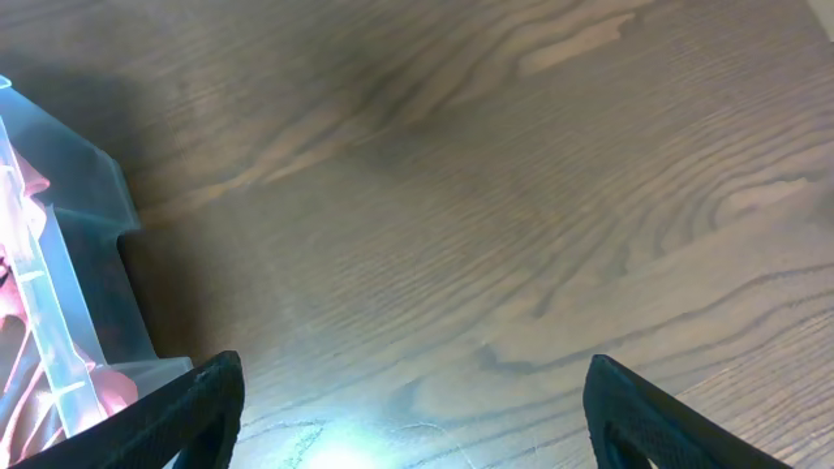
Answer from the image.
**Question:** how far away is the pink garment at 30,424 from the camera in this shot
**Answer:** It's 17.2 cm away.

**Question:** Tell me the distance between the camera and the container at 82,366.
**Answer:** About 17.6 cm.

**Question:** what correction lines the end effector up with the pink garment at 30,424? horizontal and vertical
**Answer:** 15.7 cm to the left and 7.2 cm down, roughly.

